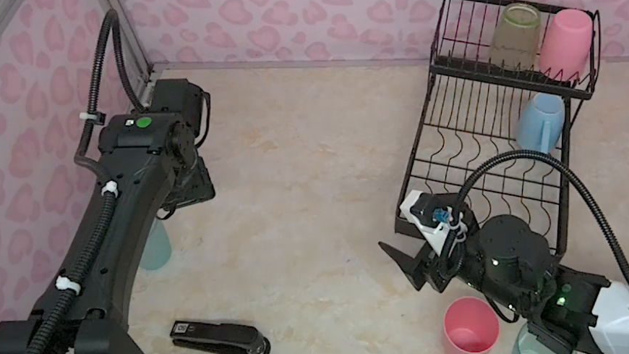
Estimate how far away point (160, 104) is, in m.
0.643
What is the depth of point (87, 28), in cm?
105.2
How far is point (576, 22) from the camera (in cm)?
87.6
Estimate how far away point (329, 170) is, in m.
1.051
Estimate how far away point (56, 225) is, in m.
0.956
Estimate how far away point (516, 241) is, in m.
0.583
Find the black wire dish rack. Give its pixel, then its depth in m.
(596, 23), 0.870 m
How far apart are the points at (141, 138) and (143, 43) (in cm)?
73.7
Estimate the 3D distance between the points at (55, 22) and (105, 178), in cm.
57.4
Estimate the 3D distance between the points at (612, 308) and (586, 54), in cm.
47.2
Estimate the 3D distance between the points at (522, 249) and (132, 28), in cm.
96.5
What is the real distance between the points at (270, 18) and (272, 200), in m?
0.399
